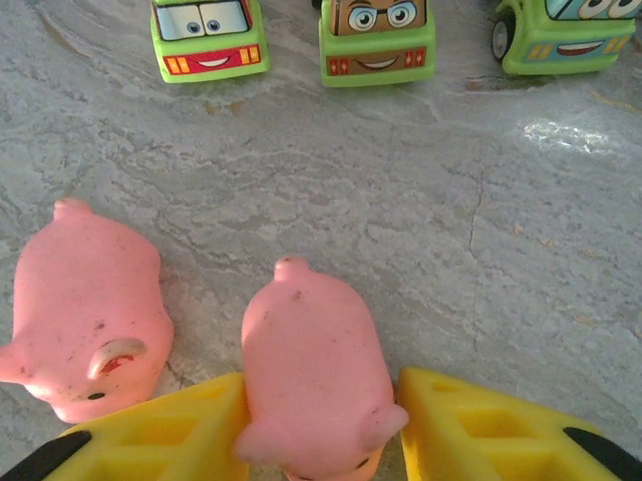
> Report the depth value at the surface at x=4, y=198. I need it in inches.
~4.5 inches
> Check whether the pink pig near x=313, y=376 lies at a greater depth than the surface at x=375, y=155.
No
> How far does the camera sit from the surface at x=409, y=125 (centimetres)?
~10.8 centimetres
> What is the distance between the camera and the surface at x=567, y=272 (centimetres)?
~9.8 centimetres
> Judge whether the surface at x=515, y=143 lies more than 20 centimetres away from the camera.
No
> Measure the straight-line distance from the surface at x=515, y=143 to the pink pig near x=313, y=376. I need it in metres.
~0.081 metres
